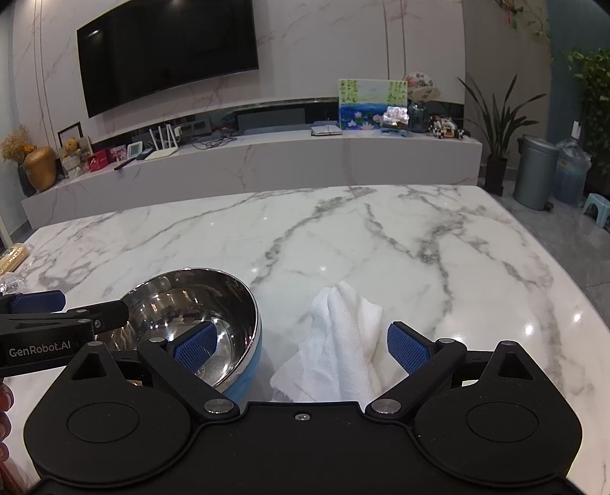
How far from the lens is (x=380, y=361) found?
22.4 centimetres

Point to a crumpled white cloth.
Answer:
(339, 343)

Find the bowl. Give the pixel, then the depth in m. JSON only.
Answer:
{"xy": [230, 317], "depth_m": 0.226}

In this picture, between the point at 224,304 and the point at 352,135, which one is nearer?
the point at 224,304

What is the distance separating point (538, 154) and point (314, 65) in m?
1.362

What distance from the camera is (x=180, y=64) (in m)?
1.232

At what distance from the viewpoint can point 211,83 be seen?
1.381 m

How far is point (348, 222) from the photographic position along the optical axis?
0.421 meters

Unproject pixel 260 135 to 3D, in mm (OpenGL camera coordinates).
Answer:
(-241, 689, -1521)

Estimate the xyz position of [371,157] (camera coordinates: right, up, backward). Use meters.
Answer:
(0.349, 0.504, -1.364)

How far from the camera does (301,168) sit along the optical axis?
1418mm

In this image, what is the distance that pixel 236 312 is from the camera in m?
0.220

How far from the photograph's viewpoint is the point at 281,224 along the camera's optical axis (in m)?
0.431

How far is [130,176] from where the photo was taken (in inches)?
56.52

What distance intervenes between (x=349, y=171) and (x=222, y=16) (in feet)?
3.709

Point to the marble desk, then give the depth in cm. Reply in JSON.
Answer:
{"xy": [343, 236], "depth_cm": 38.9}

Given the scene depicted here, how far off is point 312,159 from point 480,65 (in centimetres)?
125.8

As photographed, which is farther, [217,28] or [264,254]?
[217,28]

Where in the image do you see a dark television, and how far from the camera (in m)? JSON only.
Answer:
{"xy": [168, 50], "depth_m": 1.171}

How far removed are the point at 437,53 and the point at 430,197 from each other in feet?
4.651

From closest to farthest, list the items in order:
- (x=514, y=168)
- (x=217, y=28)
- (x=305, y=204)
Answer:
(x=305, y=204), (x=217, y=28), (x=514, y=168)
